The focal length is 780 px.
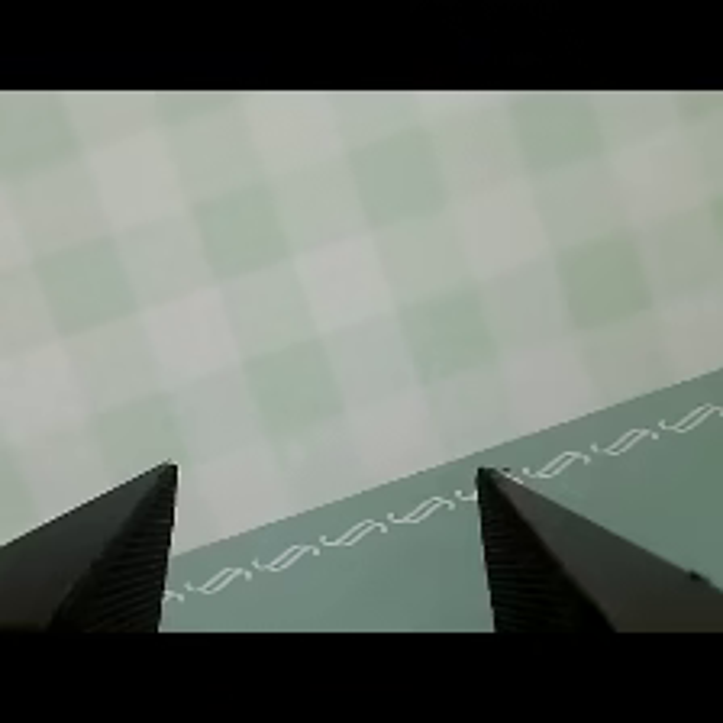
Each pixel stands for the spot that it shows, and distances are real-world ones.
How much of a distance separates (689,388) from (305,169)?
8.30 inches

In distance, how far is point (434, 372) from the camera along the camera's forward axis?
367mm

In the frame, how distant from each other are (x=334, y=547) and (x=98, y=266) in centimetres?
17.3

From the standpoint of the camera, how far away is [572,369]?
14.54 inches

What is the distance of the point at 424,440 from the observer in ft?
1.21

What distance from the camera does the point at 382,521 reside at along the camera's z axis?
372 mm

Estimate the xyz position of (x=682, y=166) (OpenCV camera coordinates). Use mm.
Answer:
(162, -97, 362)

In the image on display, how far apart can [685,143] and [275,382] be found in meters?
0.22

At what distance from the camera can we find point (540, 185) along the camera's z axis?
14.24 inches

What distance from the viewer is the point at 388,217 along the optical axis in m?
0.36

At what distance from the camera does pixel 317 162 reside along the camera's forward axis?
358 mm

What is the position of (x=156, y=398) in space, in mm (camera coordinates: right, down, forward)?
(-85, 12, 364)

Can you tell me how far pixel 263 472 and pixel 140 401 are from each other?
0.219 feet

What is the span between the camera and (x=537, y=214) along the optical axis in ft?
1.19

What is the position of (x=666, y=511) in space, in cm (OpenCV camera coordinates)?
(16.0, 6.7, 37.7)

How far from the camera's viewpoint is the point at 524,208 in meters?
0.36

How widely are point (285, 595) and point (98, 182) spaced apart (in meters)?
0.21

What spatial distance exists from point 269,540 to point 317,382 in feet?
0.26
